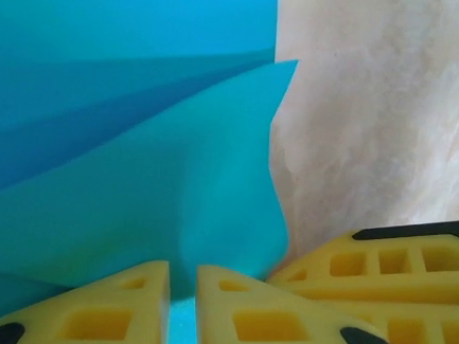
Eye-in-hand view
The separation between the fingertips and the teal-blue sheet at (66, 84) measures 5.3 centimeters.
The curved paper at (177, 191) is at a depth of 8.8 centimeters.
Depth aside, aligning with the curved paper at (177, 191) needs a move of 0.2 centimeters to the left and 2.2 centimeters up.
